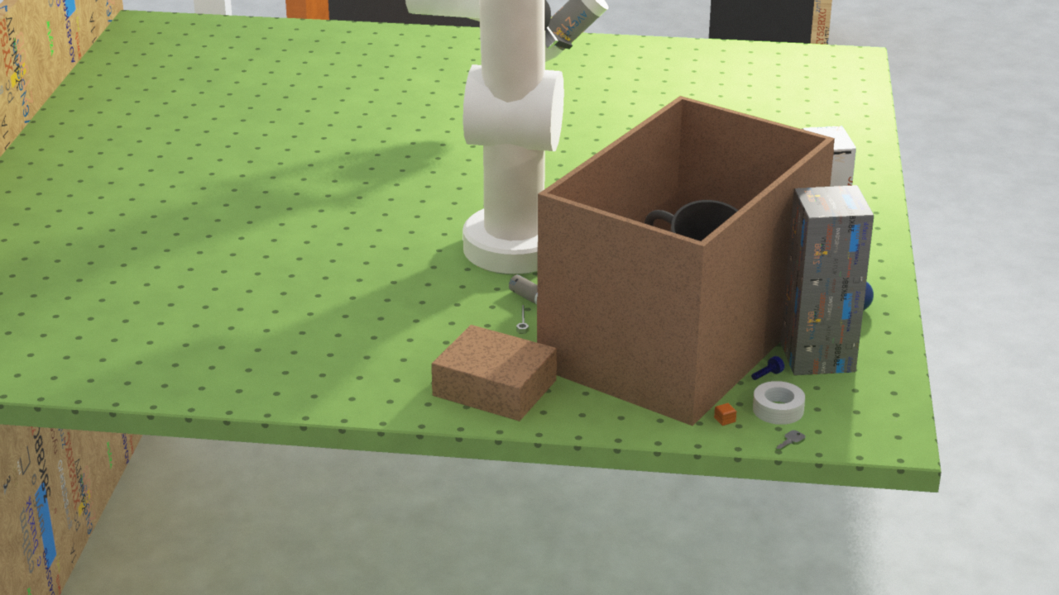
**Question:** How far off is pixel (531, 266) from whoever took this picture? In meters, please. Number only.
**Answer:** 2.19

**Question:** I'm wondering how far the bolt @ (772, 367) is from the box @ (494, 372). In meters, please. Number only.
**Answer:** 0.31

**Question:** Pixel (937, 160) from pixel (470, 464), distance? In meters, please. Number only.
**Answer:** 1.55

**Question:** What depth does the camera see the bolt @ (772, 367) at? In meters, please. Number only.
**Answer:** 2.01

**Question:** Estimate the distance between the camera and the box @ (494, 372). In meters, please. Number only.
**Answer:** 1.94

**Question:** If you measured from the camera, how much farther would pixel (937, 160) be than pixel (910, 412)? In meters, please. Number only.
**Answer:** 2.16

**Question:** From the camera, how far is pixel (481, 380)? In meters, please. Number only.
**Answer:** 1.93

